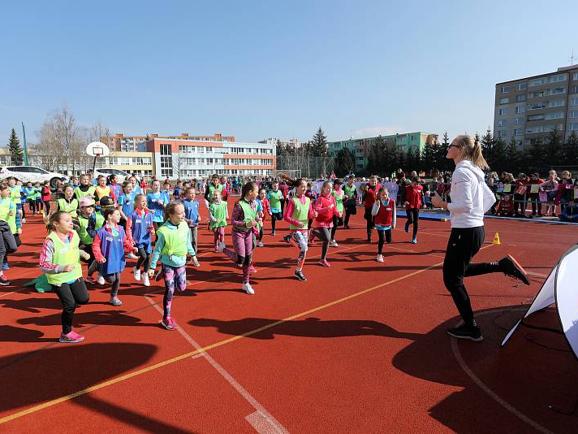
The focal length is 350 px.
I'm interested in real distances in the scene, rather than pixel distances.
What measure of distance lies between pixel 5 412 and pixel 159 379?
1323 millimetres

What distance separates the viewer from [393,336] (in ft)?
15.1

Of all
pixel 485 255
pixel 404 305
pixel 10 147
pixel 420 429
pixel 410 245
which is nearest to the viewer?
pixel 420 429

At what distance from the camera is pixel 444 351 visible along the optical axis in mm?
4106

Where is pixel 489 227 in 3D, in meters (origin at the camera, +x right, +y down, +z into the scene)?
(7.81, 0.43, 13.67)

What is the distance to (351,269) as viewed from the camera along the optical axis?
791cm

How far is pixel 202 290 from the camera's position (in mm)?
6605

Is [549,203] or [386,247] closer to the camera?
[386,247]

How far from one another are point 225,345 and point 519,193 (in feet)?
57.2

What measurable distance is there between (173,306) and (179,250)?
1358 mm

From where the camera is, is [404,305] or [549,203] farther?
[549,203]

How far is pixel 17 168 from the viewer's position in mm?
31054

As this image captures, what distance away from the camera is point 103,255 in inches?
223

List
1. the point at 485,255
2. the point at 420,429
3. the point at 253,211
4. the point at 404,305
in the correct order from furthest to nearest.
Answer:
1. the point at 485,255
2. the point at 253,211
3. the point at 404,305
4. the point at 420,429

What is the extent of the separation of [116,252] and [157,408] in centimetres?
319

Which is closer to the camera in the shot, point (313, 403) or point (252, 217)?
point (313, 403)

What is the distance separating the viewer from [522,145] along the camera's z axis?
2649 inches

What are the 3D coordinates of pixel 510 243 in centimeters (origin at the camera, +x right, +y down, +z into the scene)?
(650, 78, 1029)

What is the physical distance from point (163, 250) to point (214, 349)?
153cm

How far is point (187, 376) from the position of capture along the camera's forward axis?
3.70 m

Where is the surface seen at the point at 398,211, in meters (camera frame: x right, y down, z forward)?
(5.94, -0.28, 19.05)

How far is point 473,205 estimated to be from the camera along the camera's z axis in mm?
3962

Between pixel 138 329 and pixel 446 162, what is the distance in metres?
59.9
